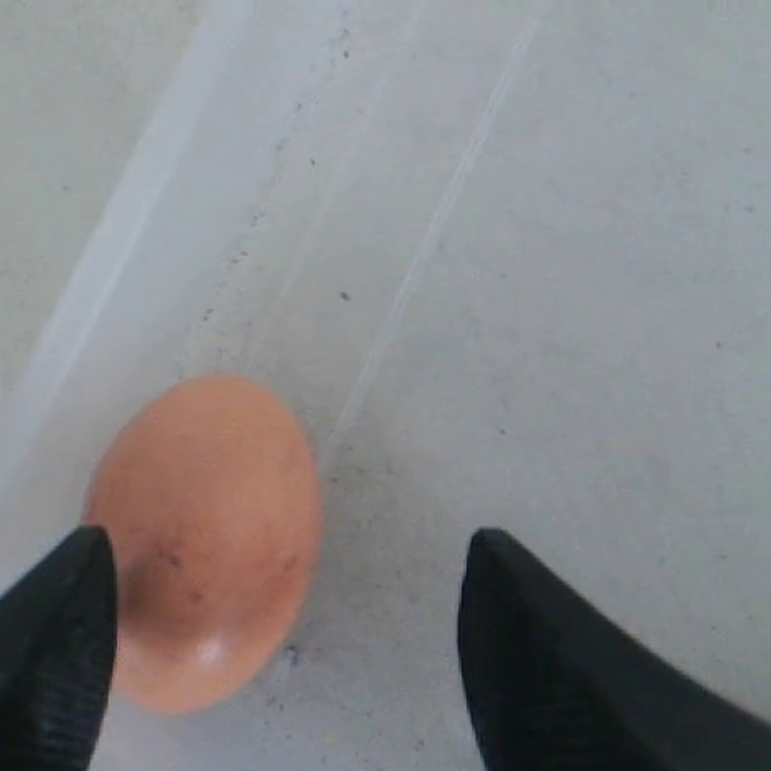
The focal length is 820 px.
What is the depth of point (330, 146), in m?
0.187
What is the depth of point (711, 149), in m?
0.181
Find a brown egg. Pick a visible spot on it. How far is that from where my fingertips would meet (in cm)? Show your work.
Where the fingertips would meet: pixel (293, 586), depth: about 12.0 cm
Brown egg: pixel (204, 497), depth: about 13.7 cm
Ahead = object depth - fingertip depth = 13.7 - 12.0 = 1.7 cm
Right of the fingertips: about -1.5 cm
Down from the fingertips: about -1.0 cm
Distance = sqrt(ahead^2 + right^2 + down^2) = sqrt(1.7^2 + (-1.5)^2 + (-1.0)^2) = 2.5 cm
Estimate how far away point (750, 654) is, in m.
0.164
